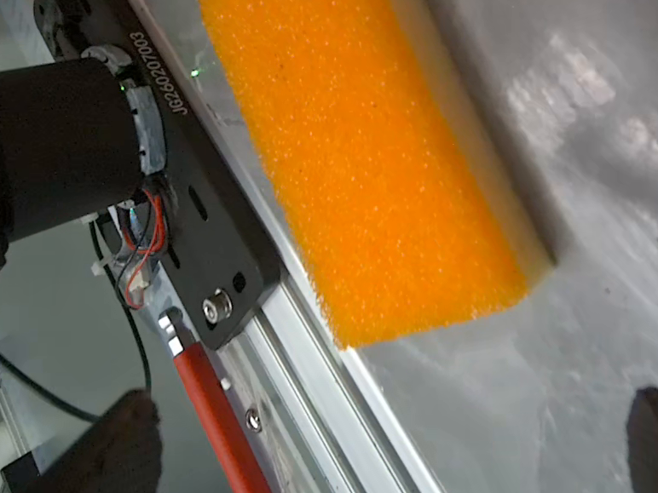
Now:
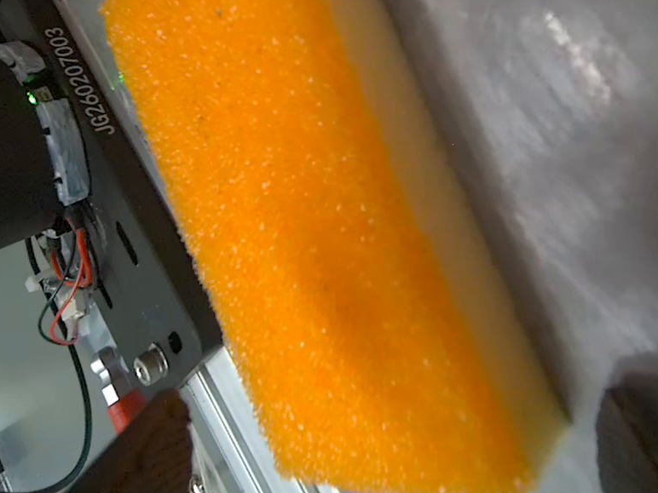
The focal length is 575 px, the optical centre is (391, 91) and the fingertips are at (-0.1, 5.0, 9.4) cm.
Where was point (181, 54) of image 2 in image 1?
[265, 21]
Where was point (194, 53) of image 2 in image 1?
[277, 17]
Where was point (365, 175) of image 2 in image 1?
[405, 80]
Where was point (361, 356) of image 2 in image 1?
[403, 220]
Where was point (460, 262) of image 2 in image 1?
[471, 143]
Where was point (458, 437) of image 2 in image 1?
[475, 258]
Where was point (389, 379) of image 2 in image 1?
[423, 231]
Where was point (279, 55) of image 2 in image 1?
[344, 5]
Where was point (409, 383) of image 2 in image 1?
[439, 229]
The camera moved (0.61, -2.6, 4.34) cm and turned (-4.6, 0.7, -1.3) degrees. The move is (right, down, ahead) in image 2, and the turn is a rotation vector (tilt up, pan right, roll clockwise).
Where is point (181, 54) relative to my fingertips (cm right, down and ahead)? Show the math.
Same point in image 1: (265, 21)
Lens distortion: small
Without the rotation = (265, 21) rotated by (4.6, -0.7, 1.3) degrees = (258, -30)
Disparity in y = -30 - 54 = -84 px
Pixels from centre = -30 - 91 = -121 px
Depth = (focal length * move down - pixels from centre * move ahead) / disparity = (575 * (-2.6) - (-121) * 4.34) / (-84) = (-1495 - (-525.14)) / (-84) = -969.86 / (-84) = 11.5 cm
Right of the camera = (x - centre x) * depth / focal length = (181 - 391) * 11.5 / 575 = -4.2 cm
Down from the camera = (y - centre y) * depth / focal length = (54 - 91) * 11.5 / 575 = -0.7 cm
From the fingertips = (right, down, depth) - fingertips = (-4.2, -0.7, 11.5) - (-0.1, 5.0, 9.4) = (-4.1, -5.7, 2.1) cm
Is that point where the fingertips would close? no
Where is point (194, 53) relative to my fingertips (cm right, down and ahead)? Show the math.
Same point in image 1: (277, 17)
Lens distortion: small
Without the rotation = (277, 17) rotated by (4.6, -0.7, 1.3) degrees = (270, -33)
Disparity in y = -33 - 53 = -86 px
Pixels from centre = -33 - 91 = -124 px
Depth = (focal length * move down - pixels from centre * move ahead) / disparity = (575 * (-2.6) - (-124) * 4.34) / (-86) = (-1495 - (-538.16)) / (-86) = -956.84 / (-86) = 11.1 cm
Right of the camera = (x - centre x) * depth / focal length = (194 - 391) * 11.1 / 575 = -3.8 cm
Down from the camera = (y - centre y) * depth / focal length = (53 - 91) * 11.1 / 575 = -0.7 cm
From the fingertips = (right, down, depth) - fingertips = (-3.8, -0.7, 11.1) - (-0.1, 5.0, 9.4) = (-3.7, -5.7, 1.7) cm
Is that point where the fingertips would close? no
